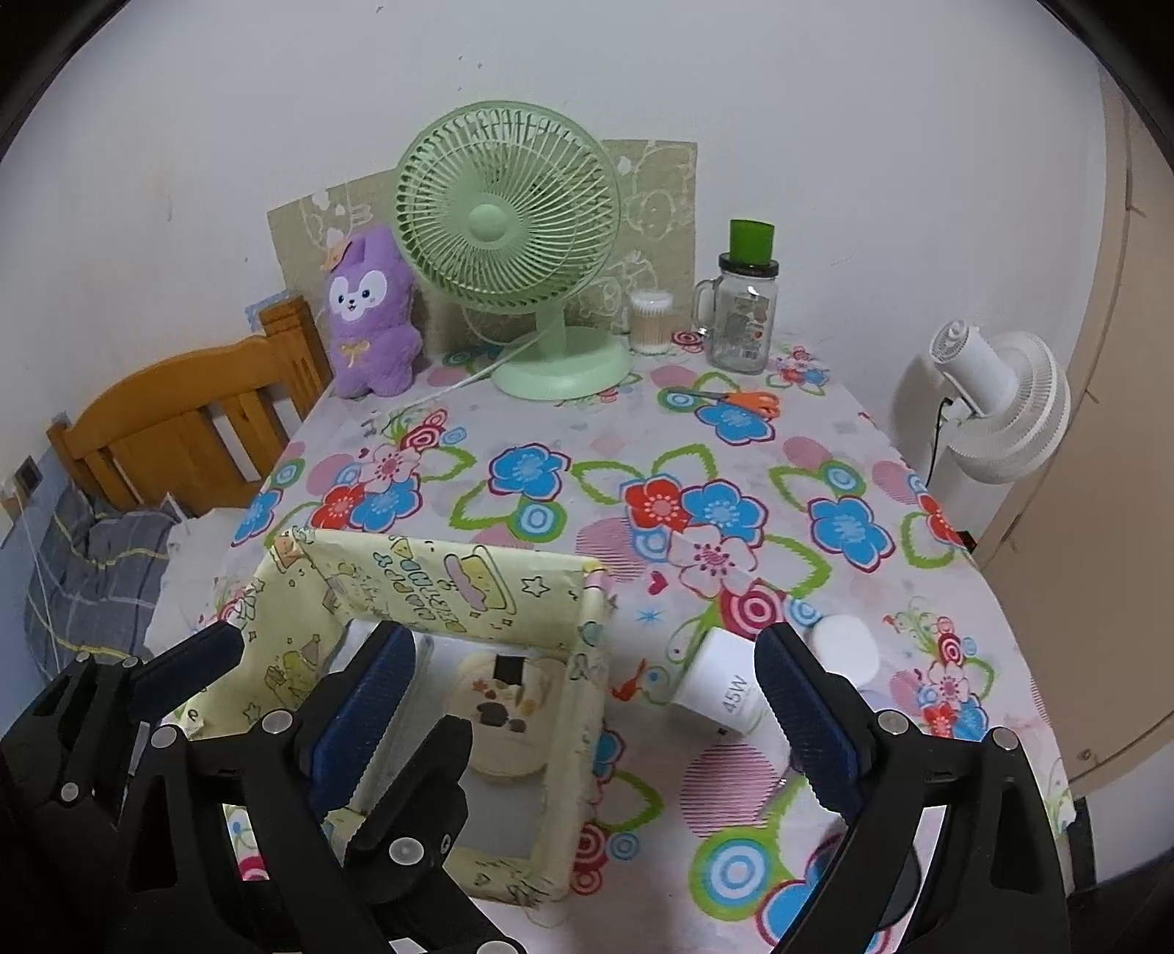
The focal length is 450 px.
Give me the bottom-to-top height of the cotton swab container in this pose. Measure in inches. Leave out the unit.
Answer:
2.9
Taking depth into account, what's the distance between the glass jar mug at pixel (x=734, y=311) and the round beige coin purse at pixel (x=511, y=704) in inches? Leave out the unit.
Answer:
18.2
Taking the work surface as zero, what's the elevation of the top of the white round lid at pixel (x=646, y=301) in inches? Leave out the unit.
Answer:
2.9
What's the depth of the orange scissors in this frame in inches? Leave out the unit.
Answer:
18.3
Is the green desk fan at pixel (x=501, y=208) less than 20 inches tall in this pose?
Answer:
Yes.
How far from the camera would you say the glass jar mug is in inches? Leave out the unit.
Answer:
18.5
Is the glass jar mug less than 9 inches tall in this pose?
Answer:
Yes.
